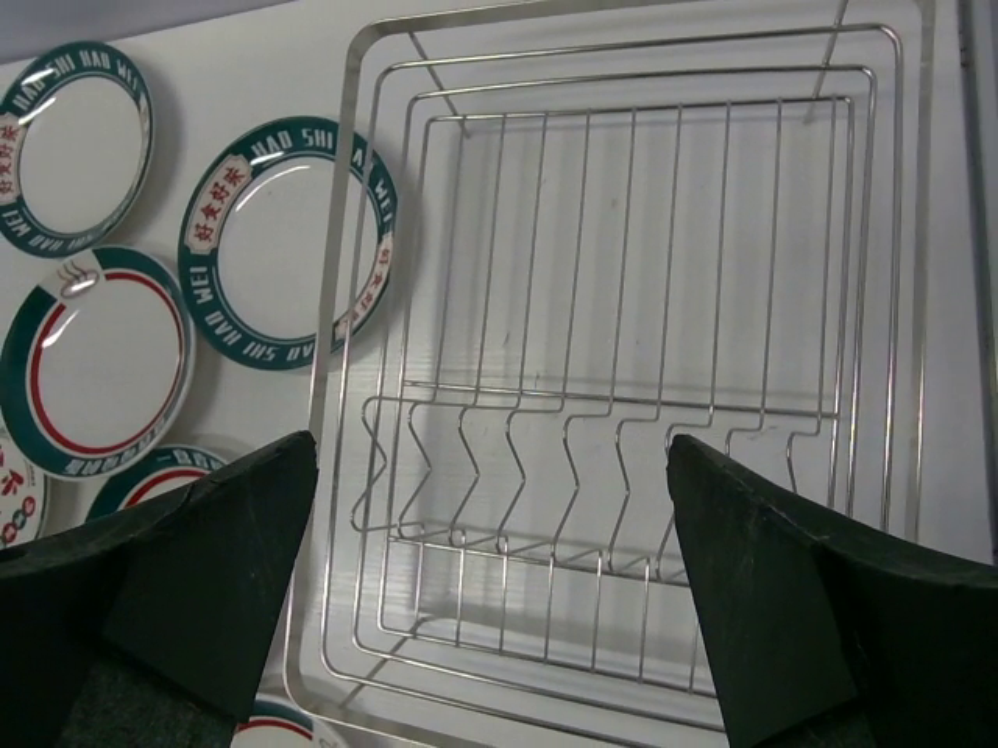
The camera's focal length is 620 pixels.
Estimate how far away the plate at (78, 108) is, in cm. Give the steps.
Actual size ≈ 19.4 cm
Edges: (76, 42), (76, 251)
Apparent size = 251 - 42 = 209 px
Depth = focal length · actual size / apparent size = 620 · 19.4 / 209 = 57.6 cm
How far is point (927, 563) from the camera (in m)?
0.07
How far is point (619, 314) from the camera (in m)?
0.40
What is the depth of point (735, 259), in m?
0.39
